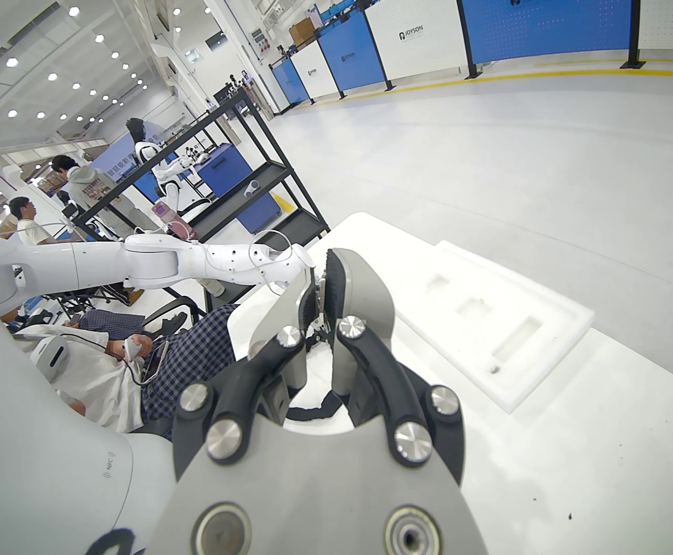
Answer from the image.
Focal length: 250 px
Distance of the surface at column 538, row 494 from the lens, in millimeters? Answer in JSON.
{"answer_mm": 287}
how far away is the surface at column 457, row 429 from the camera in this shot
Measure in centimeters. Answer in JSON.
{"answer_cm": 6}
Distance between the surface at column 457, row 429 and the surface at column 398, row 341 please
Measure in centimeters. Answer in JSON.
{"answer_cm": 49}
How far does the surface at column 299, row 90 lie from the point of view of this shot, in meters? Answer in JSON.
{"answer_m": 5.24}
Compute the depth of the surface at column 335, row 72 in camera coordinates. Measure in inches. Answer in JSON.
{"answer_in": 165}
